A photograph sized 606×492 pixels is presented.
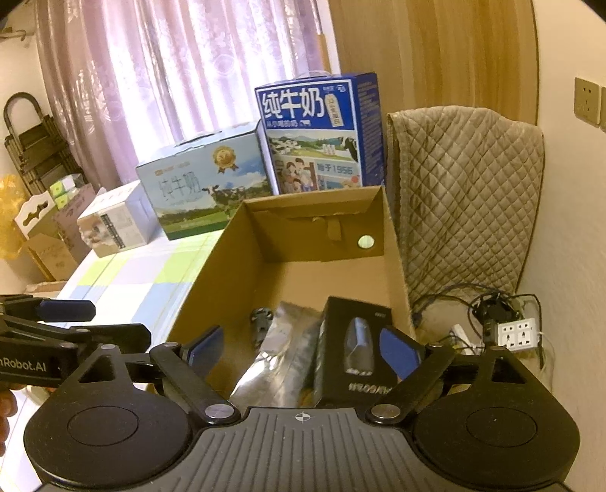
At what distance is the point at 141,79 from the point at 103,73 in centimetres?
29.7

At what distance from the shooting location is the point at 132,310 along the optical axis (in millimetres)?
469

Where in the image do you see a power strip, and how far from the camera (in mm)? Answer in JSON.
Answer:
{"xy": [519, 335], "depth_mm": 518}

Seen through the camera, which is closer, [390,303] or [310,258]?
[390,303]

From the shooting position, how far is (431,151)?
20.65 inches

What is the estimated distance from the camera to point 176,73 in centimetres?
112.9

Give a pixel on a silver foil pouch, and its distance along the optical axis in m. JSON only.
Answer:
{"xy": [280, 352], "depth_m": 0.297}

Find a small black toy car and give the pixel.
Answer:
(261, 322)

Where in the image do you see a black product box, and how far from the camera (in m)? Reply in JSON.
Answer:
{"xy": [352, 356], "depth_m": 0.270}

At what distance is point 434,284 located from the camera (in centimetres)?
72.2

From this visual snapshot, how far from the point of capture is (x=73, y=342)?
0.327ft

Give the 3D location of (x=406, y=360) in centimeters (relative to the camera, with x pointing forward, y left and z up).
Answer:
(9.8, -4.0, -3.7)

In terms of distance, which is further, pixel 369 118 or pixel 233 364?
pixel 369 118

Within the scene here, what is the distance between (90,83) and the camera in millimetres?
1100

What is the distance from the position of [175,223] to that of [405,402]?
0.64m

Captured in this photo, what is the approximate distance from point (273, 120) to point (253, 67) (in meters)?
0.95

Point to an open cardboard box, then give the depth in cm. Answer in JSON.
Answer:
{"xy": [227, 265], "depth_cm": 36.9}

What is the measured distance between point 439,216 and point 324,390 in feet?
1.66

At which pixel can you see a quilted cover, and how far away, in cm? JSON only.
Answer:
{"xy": [466, 197], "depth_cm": 56.6}

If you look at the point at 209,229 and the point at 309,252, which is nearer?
the point at 309,252

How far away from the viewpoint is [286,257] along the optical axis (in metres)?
0.48

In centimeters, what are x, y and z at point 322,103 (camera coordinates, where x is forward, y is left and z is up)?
(42.5, -3.4, 26.8)

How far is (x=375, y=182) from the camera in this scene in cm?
51.5
